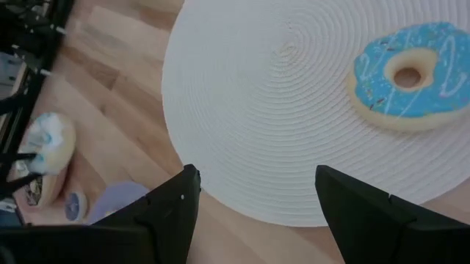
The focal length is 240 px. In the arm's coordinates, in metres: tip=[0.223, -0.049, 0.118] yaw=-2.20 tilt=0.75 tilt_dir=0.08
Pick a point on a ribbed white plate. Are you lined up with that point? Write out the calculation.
Ribbed white plate: pixel (263, 120)
Where the gripper would land if lowered straight down: (321, 175)
Offset right in the picture ≈ -0.057 m
Offset up in the picture ≈ 0.058 m
Picture right, in the arm's axes = (cos(yaw), sin(yaw)) = (cos(-2.20), sin(-2.20)) = (-0.589, -0.808)
Picture up, in the arm's axes = (-sin(yaw), cos(yaw)) = (0.808, -0.589)
Move = offset right · picture right + offset up · picture up = -0.057 · (-0.589, -0.808) + 0.058 · (0.808, -0.589) = (0.080, 0.012) m
New position = tip + move = (0.223, -0.049) + (0.080, 0.012) = (0.303, -0.037) m
Distance to move = √(0.080² + 0.012²) = 0.081 m
Lined up (within 0.02 m)? 0.081 ≥ 0.02, so no
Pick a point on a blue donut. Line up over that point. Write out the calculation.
Blue donut: pixel (443, 97)
Where the gripper would land if lowered straight down: (321, 175)
Offset right in the picture ≈ 0.087 m
Offset up in the picture ≈ 0.049 m
Picture right, in the arm's axes = (cos(yaw), sin(yaw)) = (cos(-2.20), sin(-2.20)) = (-0.589, -0.808)
Picture up, in the arm's axes = (-sin(yaw), cos(yaw)) = (0.808, -0.589)
Move = offset right · picture right + offset up · picture up = 0.087 · (-0.589, -0.808) + 0.049 · (0.808, -0.589) = (-0.012, -0.099) m
New position = tip + move = (0.223, -0.049) + (-0.012, -0.099) = (0.211, -0.148) m
Distance to move = √((-0.012)² + (-0.099)²) = 0.100 m
Lined up before moving (within 0.02 m)? 0.100 ≥ 0.02, so no
